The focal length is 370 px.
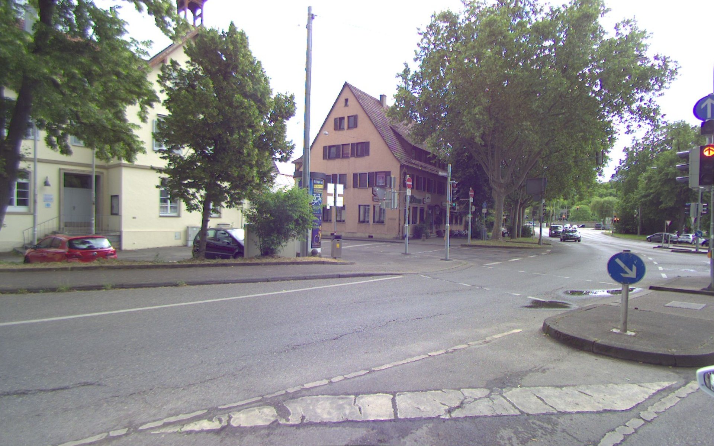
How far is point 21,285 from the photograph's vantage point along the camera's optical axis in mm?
6890

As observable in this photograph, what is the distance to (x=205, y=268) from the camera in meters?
9.30

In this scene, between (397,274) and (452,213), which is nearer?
(397,274)

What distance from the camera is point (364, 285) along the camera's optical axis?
28.5ft

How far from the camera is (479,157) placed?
34299 millimetres

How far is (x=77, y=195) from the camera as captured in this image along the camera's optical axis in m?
21.5

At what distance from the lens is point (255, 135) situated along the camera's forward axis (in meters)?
11.2

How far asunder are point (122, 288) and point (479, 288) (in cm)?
774

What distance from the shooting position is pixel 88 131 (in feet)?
40.1

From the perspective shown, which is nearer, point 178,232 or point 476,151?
point 178,232

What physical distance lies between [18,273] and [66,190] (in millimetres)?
16487

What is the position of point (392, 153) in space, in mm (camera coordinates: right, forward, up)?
(2951, 32456, 6161)

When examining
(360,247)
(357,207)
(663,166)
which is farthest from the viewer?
(663,166)

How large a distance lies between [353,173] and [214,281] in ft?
89.4

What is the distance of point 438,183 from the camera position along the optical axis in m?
41.1

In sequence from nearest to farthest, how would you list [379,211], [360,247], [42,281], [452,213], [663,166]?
1. [42,281]
2. [360,247]
3. [379,211]
4. [452,213]
5. [663,166]

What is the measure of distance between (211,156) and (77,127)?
477cm

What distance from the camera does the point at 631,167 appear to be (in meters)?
73.7

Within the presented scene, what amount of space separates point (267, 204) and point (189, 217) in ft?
45.0

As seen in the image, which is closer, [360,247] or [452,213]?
[360,247]

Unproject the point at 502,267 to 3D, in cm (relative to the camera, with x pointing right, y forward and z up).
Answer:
(512, 1315, -142)

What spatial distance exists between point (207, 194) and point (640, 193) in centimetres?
7231

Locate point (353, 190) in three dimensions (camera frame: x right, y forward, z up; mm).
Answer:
(-645, 34965, 3229)
